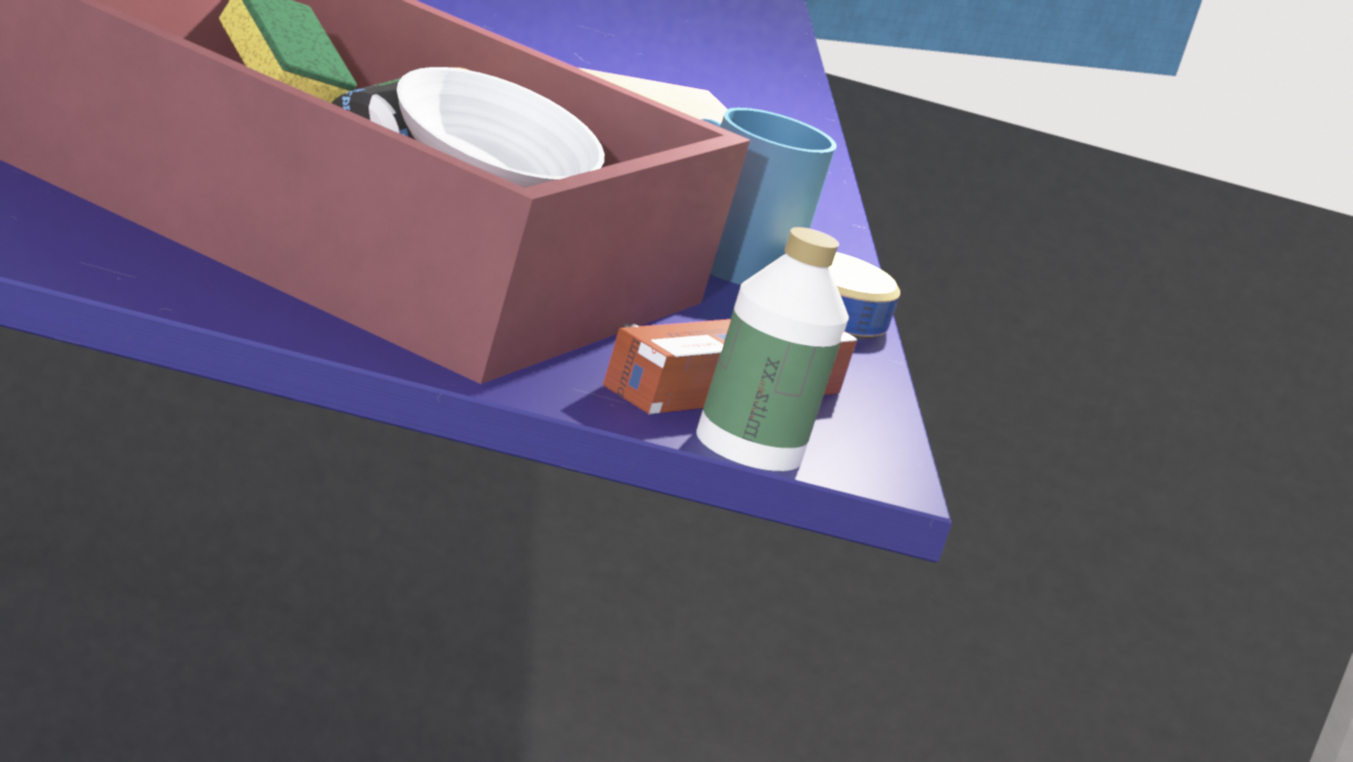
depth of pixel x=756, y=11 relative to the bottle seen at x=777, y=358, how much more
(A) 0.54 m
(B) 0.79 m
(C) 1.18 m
(C)

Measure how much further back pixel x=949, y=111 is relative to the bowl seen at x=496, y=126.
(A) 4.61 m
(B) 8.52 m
(A)

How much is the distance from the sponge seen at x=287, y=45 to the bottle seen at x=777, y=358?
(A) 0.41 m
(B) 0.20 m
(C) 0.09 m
(A)

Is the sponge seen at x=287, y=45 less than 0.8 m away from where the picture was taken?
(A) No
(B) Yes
(A)

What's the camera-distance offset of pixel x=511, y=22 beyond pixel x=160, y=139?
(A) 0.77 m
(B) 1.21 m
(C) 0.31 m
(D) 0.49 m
(A)

